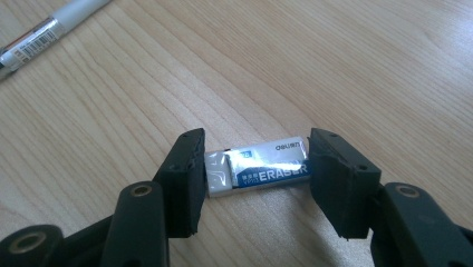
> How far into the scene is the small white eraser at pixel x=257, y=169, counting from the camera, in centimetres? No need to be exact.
8
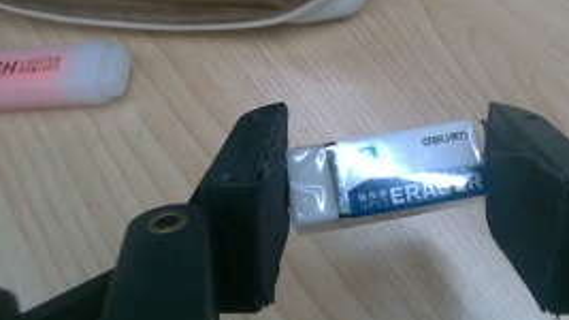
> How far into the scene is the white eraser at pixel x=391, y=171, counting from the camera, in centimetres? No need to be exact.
9
